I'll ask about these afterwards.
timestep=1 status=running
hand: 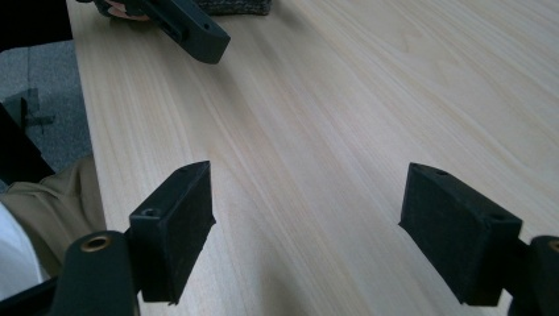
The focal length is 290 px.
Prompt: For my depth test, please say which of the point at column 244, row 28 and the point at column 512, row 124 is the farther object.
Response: The point at column 244, row 28

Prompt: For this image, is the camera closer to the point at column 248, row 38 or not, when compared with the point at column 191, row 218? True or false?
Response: False

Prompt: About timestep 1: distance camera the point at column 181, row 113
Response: 201 mm

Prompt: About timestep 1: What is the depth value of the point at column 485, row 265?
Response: 67 mm

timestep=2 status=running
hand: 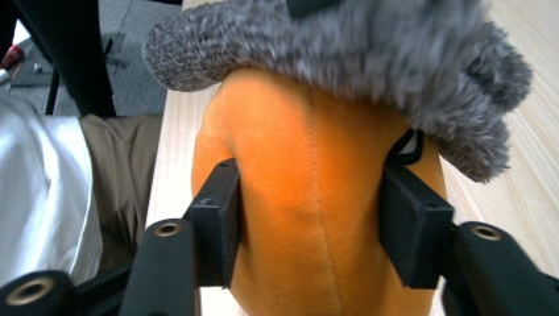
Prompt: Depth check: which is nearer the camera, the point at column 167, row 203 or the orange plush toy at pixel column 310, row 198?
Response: The orange plush toy at pixel column 310, row 198

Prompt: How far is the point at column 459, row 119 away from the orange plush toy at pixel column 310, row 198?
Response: 54 mm

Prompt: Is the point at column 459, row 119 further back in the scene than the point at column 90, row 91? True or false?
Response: False

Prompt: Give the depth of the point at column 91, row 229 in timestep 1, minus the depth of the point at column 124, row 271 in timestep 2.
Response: 186 mm

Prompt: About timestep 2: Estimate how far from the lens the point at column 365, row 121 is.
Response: 76 mm

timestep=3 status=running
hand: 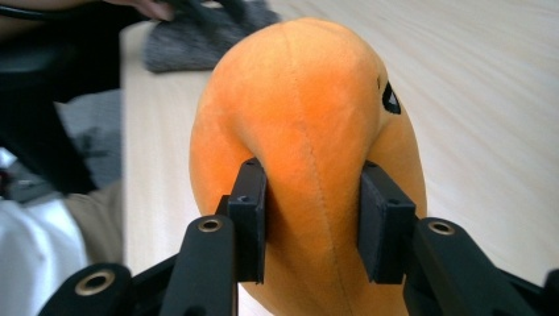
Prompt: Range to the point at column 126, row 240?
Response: 218 mm

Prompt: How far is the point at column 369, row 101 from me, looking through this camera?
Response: 87 mm

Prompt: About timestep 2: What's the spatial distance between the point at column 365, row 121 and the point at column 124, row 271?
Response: 69 mm

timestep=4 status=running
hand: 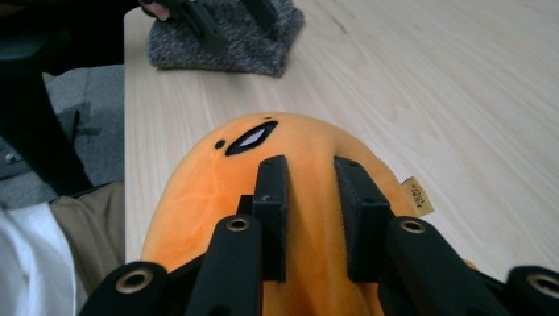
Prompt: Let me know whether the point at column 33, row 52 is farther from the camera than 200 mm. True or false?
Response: True

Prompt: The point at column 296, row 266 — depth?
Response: 78 mm

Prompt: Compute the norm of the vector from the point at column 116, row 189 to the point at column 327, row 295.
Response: 337 mm

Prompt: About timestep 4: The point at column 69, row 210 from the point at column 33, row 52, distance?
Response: 164 mm

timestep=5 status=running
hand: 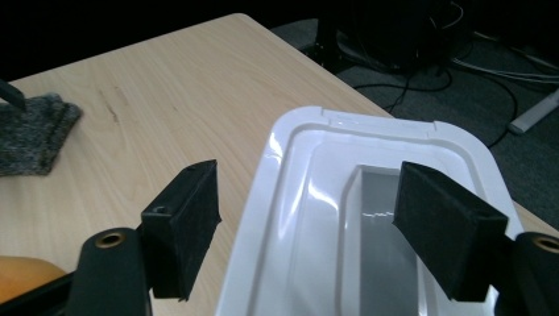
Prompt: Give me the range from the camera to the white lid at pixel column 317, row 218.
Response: 181 mm

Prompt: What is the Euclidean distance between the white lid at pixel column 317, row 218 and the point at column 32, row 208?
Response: 344 mm

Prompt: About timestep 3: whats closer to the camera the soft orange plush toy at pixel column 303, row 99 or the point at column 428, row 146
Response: The soft orange plush toy at pixel column 303, row 99

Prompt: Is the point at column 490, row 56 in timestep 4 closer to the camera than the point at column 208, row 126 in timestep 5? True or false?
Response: True

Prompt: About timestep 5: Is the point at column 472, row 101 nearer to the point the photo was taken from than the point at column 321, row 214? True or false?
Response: False

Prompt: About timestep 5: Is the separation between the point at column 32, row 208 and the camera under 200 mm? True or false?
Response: False

